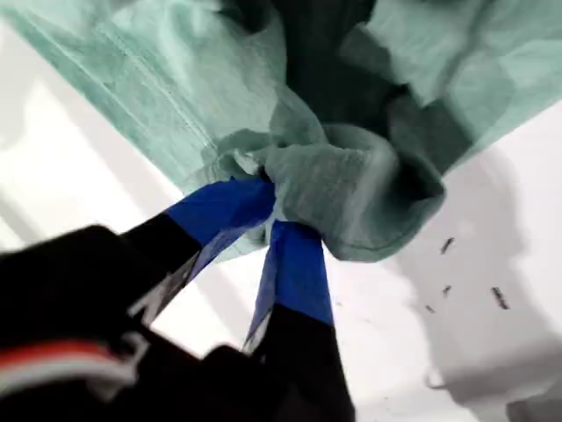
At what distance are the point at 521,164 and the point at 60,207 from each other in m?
0.266

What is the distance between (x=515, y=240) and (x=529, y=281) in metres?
0.025

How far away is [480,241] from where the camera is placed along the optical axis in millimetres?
189

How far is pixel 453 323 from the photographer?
0.742 ft

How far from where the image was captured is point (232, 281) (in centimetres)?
27.1

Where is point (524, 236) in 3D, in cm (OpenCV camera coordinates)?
(10.2, 1.0, 18.0)

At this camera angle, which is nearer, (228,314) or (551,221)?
(551,221)

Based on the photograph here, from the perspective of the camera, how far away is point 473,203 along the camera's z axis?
0.585 feet

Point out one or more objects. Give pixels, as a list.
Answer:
- tshirt (150, 88)

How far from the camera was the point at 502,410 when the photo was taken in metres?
0.254

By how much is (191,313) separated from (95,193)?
108mm

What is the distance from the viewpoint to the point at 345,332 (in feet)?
0.862

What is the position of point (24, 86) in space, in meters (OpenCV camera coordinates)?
(-0.133, -0.065, 0.227)

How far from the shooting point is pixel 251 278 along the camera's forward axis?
262 mm

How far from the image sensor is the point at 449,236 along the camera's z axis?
19.3 centimetres

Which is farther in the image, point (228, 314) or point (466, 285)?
point (228, 314)

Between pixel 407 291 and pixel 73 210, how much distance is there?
21.3cm

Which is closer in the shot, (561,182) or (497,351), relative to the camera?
(561,182)
